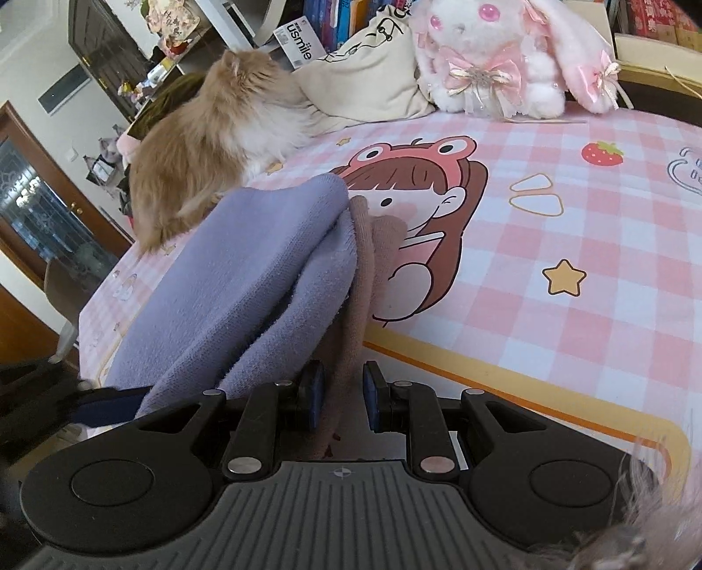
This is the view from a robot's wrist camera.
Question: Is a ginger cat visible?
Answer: Yes.

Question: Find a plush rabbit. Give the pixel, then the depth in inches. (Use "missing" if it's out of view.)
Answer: (496, 57), 8.5 in

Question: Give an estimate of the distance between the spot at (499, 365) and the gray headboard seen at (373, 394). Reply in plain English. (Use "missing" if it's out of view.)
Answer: missing

